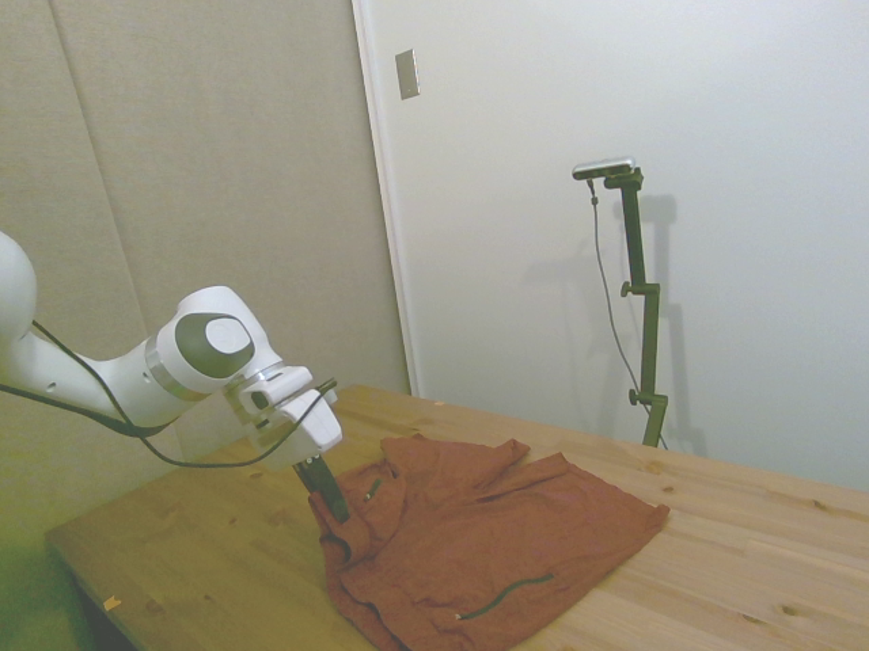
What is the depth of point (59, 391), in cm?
54.7
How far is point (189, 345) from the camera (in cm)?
57.6
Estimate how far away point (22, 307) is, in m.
0.442
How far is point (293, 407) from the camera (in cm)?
62.8
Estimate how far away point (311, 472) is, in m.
0.692
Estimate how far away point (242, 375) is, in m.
0.665
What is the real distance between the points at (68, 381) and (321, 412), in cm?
26.5
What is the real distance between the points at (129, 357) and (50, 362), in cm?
7.5
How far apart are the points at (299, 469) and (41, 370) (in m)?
0.317
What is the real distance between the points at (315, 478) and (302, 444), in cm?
6.3
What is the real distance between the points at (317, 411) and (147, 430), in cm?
20.0
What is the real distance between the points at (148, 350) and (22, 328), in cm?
13.9
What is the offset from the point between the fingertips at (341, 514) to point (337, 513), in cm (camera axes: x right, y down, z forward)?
-0.3, -0.6, -1.2
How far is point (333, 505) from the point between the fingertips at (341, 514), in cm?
2.4
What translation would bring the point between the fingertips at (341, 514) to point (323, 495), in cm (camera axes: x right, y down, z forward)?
-2.1, -3.0, -1.5
